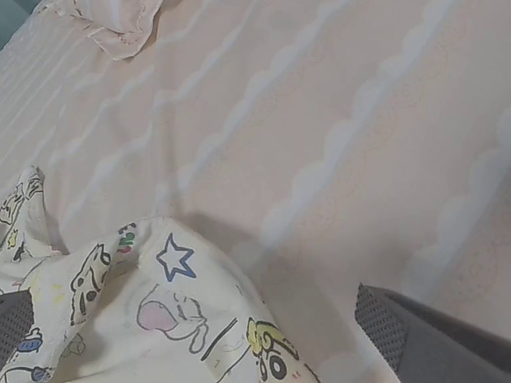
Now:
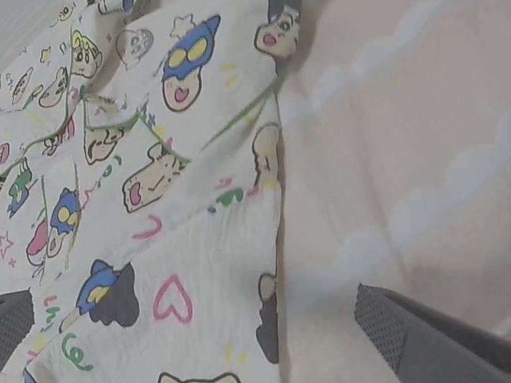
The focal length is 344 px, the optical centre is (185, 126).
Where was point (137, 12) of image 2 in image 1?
[76, 363]
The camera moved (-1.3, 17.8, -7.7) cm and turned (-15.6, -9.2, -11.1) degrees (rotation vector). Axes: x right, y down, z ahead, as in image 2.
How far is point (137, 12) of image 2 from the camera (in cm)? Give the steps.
Same point in image 1: (76, 363)
Lens distortion: too large to triangulate
Depth by eye ≈ 29.5 cm
